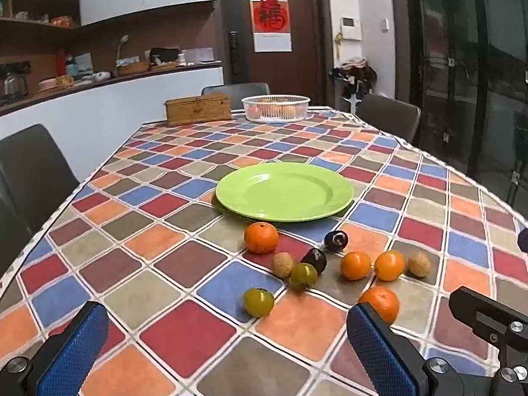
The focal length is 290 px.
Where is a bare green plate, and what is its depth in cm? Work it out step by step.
Position in the image: (284, 191)
Opposite edges: (215, 188), (355, 196)
Span in pixels = √((355 - 215)² + (196 - 188)²) = 140 px
True span ≈ 22.1 cm
Distance from the camera = focal length × true span / span in pixels = 290 × 22.1 / 140 = 45.8 cm
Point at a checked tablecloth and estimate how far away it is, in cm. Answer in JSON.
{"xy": [183, 373], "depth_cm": 21.2}
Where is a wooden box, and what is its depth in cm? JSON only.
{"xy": [197, 108], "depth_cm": 106.4}
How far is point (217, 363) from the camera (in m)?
0.218
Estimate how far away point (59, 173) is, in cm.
107.1
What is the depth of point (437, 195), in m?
0.435
